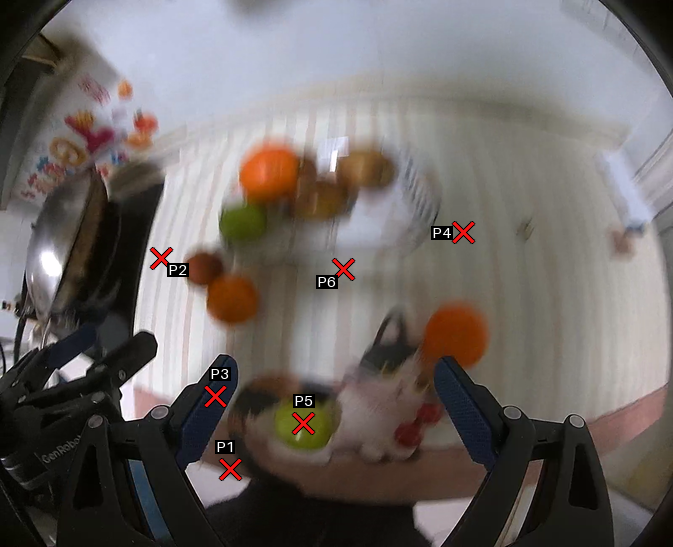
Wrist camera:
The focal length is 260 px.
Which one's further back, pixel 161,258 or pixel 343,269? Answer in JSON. {"value": "pixel 161,258"}
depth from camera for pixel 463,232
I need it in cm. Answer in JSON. {"value_cm": 27.1}
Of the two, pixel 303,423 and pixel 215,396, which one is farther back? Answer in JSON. {"value": "pixel 303,423"}
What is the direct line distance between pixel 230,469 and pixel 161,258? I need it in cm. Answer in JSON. {"value_cm": 35.4}
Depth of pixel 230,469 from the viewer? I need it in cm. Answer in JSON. {"value_cm": 27.2}
